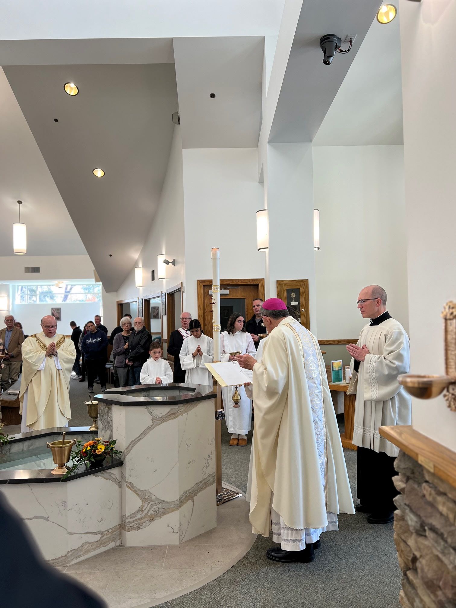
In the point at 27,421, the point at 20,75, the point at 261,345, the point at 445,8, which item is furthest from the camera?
the point at 20,75

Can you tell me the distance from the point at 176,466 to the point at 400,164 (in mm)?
6024

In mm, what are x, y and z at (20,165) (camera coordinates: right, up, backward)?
(-4793, 3211, -10688)

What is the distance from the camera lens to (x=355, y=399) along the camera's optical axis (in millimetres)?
5430

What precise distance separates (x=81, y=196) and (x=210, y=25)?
5272 millimetres

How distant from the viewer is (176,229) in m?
7.64

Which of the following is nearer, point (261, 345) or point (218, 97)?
point (261, 345)

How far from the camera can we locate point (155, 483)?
313 centimetres

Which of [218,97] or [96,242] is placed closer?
[218,97]

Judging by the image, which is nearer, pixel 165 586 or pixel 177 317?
pixel 165 586

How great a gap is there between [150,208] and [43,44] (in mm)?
4906

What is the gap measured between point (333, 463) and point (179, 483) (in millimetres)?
1043

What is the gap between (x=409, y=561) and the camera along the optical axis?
162 cm

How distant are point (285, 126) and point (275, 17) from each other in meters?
1.23

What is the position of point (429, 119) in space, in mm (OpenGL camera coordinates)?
(648, 592, -1484)

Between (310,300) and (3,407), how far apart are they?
4.72 metres

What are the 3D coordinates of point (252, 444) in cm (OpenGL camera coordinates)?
(16, -92, -303)

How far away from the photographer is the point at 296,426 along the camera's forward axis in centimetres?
278

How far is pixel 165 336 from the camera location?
923 centimetres

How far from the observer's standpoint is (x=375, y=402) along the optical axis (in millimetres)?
3498

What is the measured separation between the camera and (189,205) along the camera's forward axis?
6836 millimetres

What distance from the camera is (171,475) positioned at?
314cm

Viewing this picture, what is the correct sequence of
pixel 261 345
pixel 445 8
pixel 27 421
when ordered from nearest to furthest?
pixel 445 8
pixel 261 345
pixel 27 421
